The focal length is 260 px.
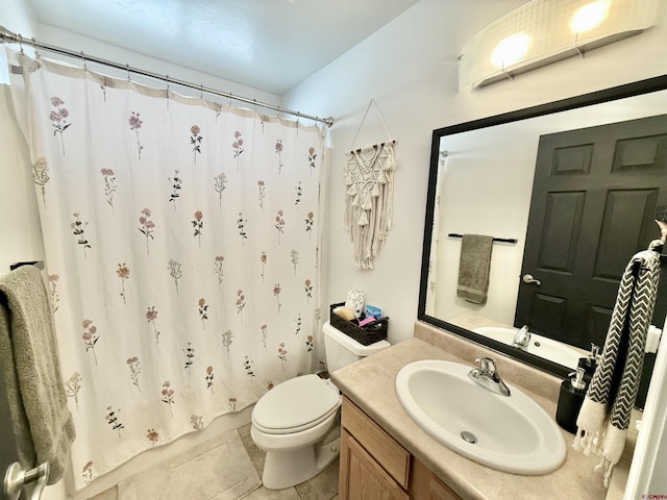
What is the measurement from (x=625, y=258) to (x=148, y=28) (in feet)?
7.48

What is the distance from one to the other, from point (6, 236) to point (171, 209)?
1.84 feet

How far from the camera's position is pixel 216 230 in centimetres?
150

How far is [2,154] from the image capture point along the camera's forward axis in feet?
3.13

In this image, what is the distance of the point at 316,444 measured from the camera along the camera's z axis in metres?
1.50

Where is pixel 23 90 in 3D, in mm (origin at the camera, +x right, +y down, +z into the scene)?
(-1188, -613, 1011)

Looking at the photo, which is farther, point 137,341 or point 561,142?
point 137,341

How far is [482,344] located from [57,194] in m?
1.87

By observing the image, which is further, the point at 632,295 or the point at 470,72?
the point at 470,72

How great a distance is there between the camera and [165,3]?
1206 millimetres

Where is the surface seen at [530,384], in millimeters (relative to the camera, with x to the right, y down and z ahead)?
(710, 485, 948)

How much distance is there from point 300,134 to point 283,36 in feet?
1.63

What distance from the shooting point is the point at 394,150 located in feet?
4.57

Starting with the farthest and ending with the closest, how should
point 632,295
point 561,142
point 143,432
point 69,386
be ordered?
point 143,432
point 69,386
point 561,142
point 632,295

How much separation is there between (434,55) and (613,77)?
661 mm

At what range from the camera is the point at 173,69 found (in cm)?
174

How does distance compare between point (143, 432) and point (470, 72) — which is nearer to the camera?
point (470, 72)

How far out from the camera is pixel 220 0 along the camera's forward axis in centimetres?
119

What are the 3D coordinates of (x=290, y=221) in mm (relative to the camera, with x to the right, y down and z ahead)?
(-285, -189, 1740)

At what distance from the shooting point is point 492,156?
107cm

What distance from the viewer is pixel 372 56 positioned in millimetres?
1439

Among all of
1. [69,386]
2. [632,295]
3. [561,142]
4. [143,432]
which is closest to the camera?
[632,295]

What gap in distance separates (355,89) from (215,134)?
0.85 m
